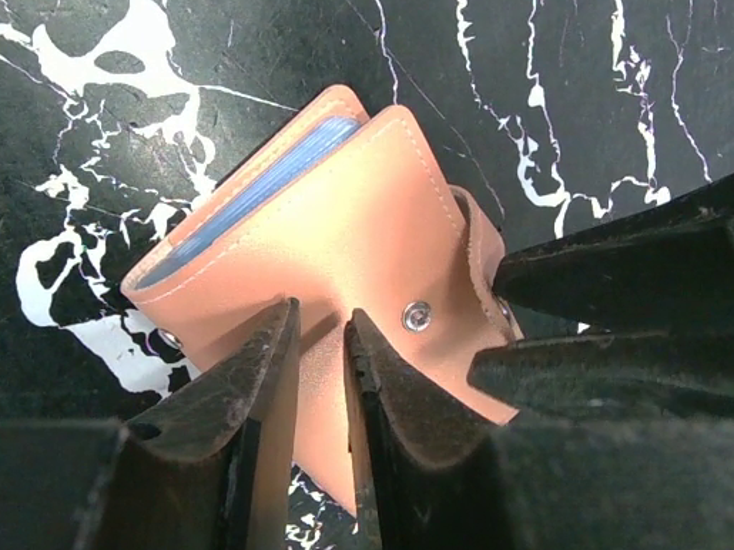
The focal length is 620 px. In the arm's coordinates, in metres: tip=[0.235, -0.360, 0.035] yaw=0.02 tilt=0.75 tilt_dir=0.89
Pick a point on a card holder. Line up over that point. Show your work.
Card holder: at (335, 227)
Going straight down, the gripper lands at: (311, 313)
Gap right in the picture ≈ 0.006 m
Gap up in the picture ≈ 0.021 m
Picture right, in the arm's axes = (cos(yaw), sin(yaw)) = (cos(0.02), sin(0.02)) = (1.000, 0.020)
Picture up, in the arm's axes = (-sin(yaw), cos(yaw)) = (-0.020, 1.000)
Move = gap right × picture right + gap up × picture up = 0.006 × (1.000, 0.020) + 0.021 × (-0.020, 1.000) = (0.006, 0.021) m
New position = tip + move = (0.235, -0.360) + (0.006, 0.021) = (0.241, -0.339) m
Length of the move = √(0.006² + 0.021²) = 0.022 m
Already lined up (within 0.02 m)? 0.022 ≥ 0.02, so no
